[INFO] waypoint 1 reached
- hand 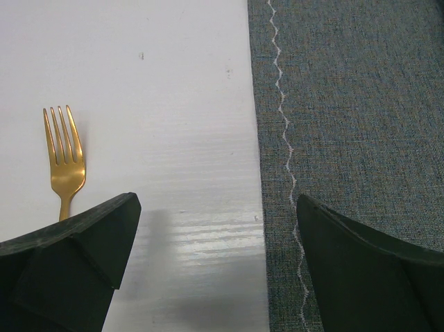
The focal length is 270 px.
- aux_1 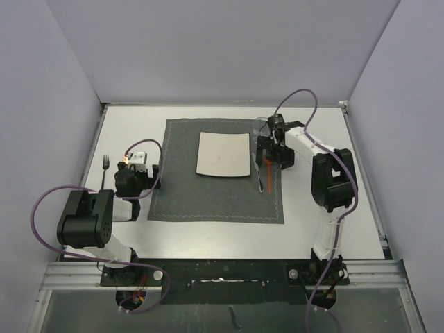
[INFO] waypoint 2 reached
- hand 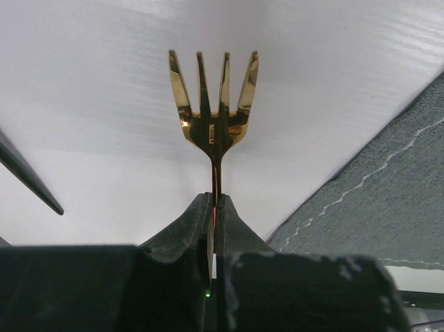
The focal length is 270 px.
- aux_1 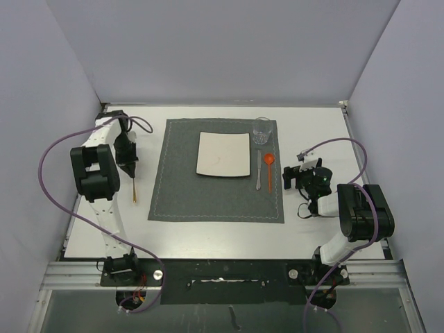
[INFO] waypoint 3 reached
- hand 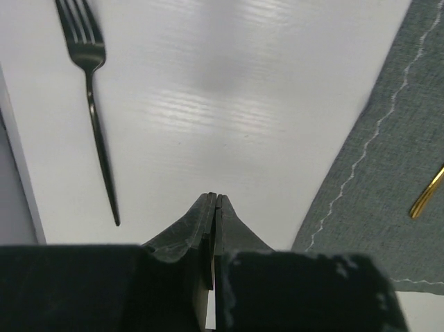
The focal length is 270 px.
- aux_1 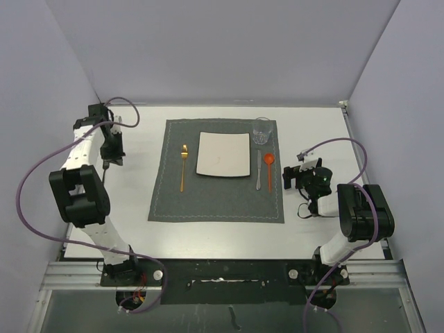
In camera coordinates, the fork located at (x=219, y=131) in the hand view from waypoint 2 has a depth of 107 mm.
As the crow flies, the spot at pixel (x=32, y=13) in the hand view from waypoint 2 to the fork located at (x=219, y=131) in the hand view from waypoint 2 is 81 mm.
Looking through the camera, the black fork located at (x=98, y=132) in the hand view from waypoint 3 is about 222 mm away.
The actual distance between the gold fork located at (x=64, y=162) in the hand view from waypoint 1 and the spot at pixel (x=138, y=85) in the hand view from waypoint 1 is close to 80 mm.
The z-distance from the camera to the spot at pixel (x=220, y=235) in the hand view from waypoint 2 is 87 mm.
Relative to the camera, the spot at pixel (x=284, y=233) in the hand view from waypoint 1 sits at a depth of 173 mm.
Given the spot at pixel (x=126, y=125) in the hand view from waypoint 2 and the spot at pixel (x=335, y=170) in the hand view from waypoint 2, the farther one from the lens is the spot at pixel (x=335, y=170) in the hand view from waypoint 2.
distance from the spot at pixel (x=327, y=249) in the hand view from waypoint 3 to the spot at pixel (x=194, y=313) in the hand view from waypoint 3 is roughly 273 mm
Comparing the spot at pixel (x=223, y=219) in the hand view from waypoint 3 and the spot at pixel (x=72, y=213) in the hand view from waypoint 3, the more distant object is the spot at pixel (x=72, y=213) in the hand view from waypoint 3.
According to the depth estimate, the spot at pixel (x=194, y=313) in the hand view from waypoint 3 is 69 mm from the camera.
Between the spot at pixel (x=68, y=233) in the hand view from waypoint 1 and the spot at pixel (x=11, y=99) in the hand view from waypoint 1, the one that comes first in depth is the spot at pixel (x=68, y=233) in the hand view from waypoint 1.
